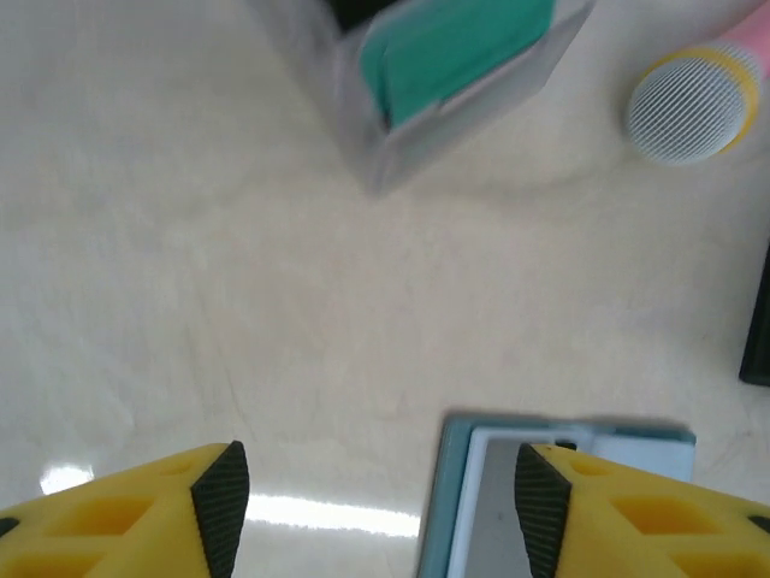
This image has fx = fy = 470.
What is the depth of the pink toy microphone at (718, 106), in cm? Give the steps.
Real span ≈ 4.6 cm
Endpoints: (688, 49), (737, 140)
Apparent span = √((737 - 688)² + (140 - 49)²) = 103 px
Distance from the camera = focal length × real span / apparent span = 470 × 4.6 / 103 = 21.0 cm
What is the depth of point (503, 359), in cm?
23.6
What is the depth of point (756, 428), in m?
0.291
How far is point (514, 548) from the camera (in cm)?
23.7
